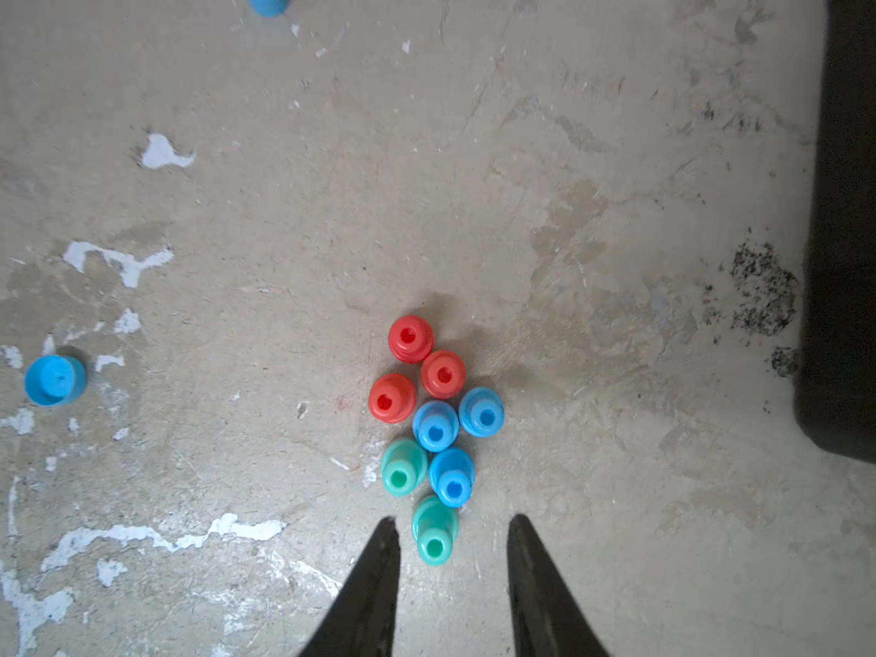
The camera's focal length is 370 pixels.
If you walked around to the far side and faced the camera, would the blue cap @ (53, 381) be on your right or left relative to the red cap @ (444, 373)?
=> Right.
Moving sideways, through which edge could the blue cap @ (53, 381) leave the frame after the shorter trip: left or right?
=> Left.
